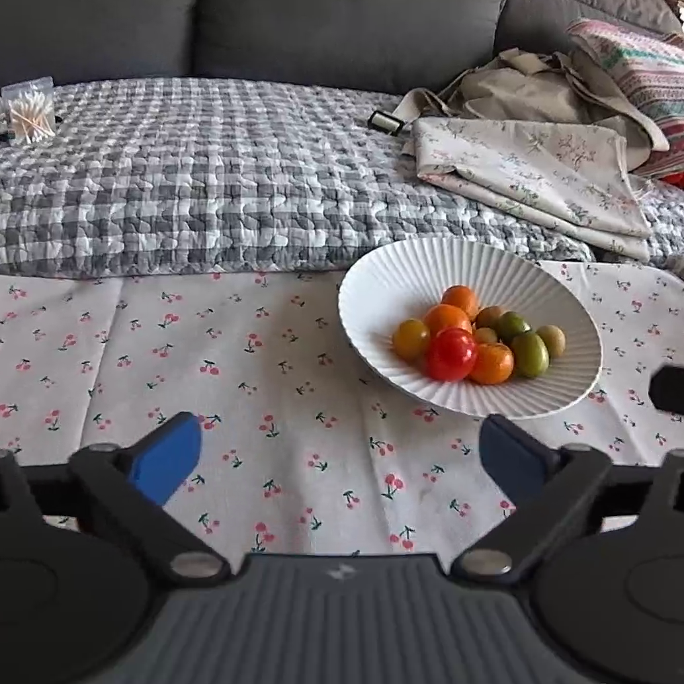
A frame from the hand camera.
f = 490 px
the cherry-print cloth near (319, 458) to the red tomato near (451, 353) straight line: 4.5 inches.
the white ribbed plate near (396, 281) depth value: 16.7 inches.
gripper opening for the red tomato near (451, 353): 1.4 inches.
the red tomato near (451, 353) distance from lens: 13.0 inches.
